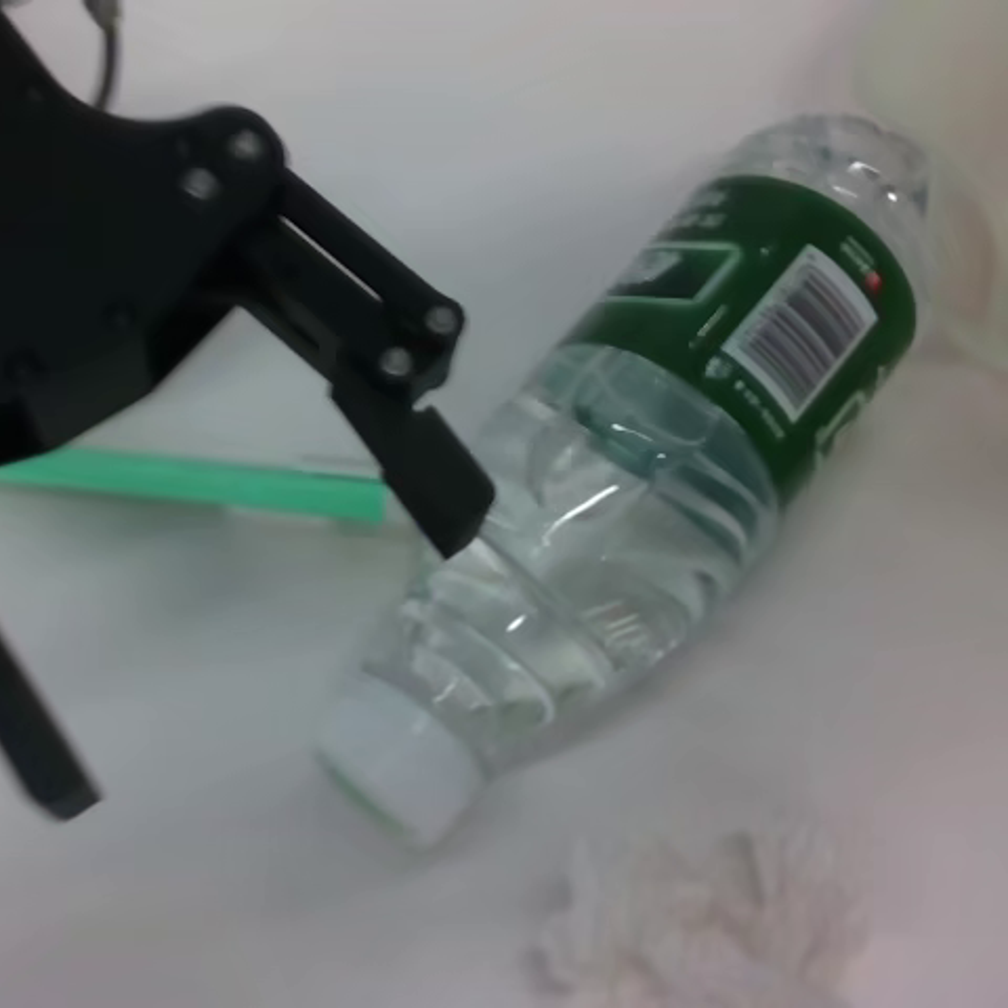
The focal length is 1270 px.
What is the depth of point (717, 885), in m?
0.26
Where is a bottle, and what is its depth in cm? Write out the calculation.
Location: (652, 452)
Edge pixels: (353, 795), (921, 156)
Size in pixels = sqrt((921 - 353)^2 + (795 - 156)^2) = 855 px
Physical size ≈ 17.4 cm
Depth = focal length * physical size / size in pixels = 1270 * 17.4 / 855 = 25.8 cm
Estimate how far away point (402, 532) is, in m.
0.30
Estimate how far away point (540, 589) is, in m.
0.24
